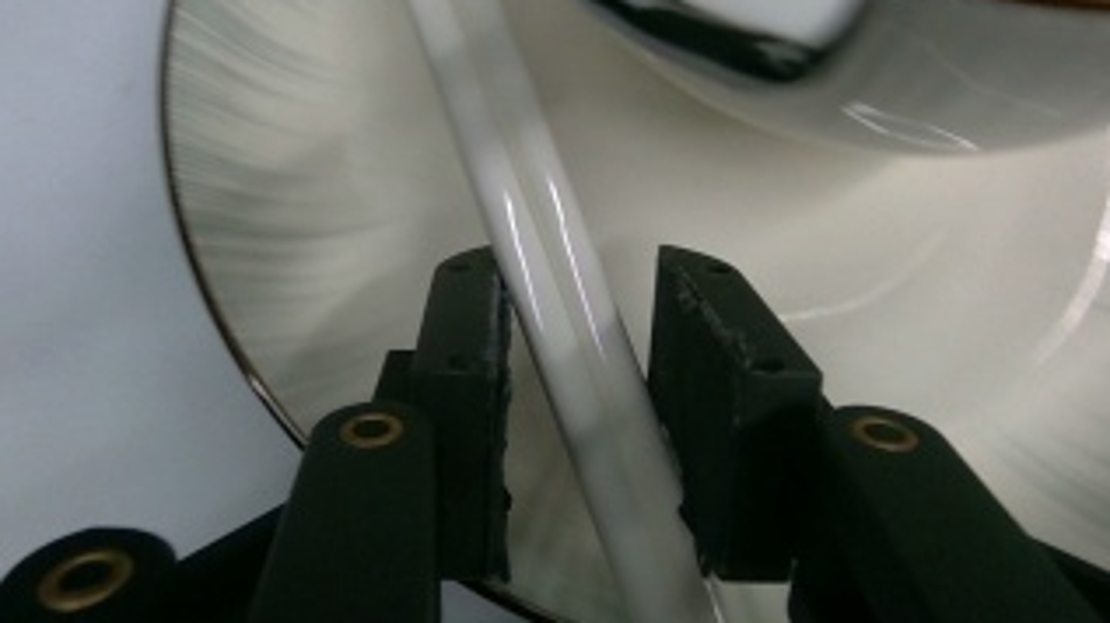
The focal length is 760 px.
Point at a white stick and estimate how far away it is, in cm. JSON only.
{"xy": [512, 166], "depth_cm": 9.5}
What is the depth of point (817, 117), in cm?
9.2
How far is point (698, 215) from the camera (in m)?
0.13
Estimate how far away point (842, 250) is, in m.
0.13
